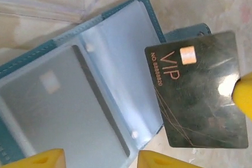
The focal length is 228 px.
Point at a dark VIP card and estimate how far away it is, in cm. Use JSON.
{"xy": [196, 90], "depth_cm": 14.9}
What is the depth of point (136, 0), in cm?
18.0
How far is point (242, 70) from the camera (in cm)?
32.1
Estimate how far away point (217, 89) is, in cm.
14.3
